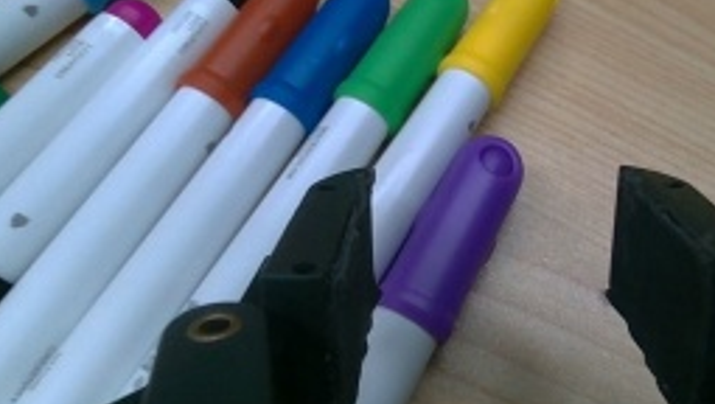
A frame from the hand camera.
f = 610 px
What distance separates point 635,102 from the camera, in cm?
15.3 centimetres
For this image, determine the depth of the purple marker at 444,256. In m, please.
0.124 metres
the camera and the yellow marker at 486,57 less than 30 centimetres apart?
yes
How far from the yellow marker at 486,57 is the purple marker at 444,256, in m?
0.052 metres
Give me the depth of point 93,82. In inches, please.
5.8 inches
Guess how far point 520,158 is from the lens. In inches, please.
5.3 inches
